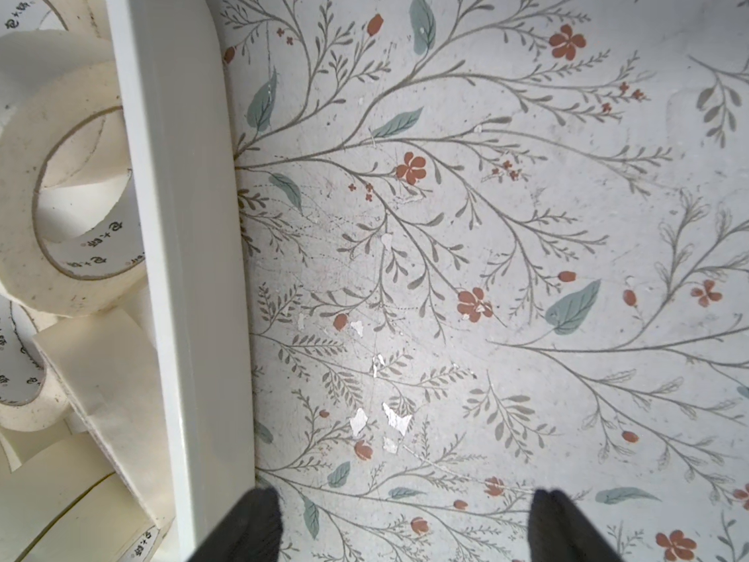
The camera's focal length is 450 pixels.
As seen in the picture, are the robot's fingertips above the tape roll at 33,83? no
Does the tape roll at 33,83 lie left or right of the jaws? left
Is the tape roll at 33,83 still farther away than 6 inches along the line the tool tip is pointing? no
